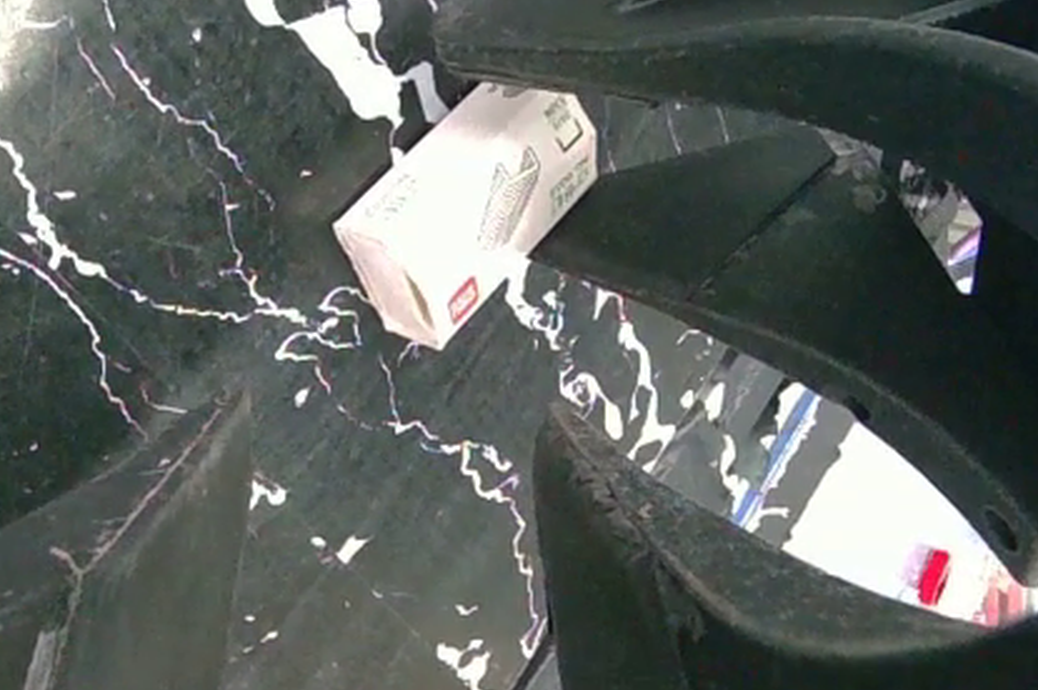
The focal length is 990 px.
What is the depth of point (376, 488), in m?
0.217
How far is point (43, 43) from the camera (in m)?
0.140
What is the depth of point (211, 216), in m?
0.168
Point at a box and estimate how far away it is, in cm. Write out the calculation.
Pixel: (486, 183)
Edges: (412, 148), (526, 254)
Size in the image = √((526 - 412)² + (254 - 148)²) = 156 px
Actual size ≈ 3.2 cm
Depth = focal length × actual size / size in the image = 990 × 3.2 / 156 = 20.3 cm
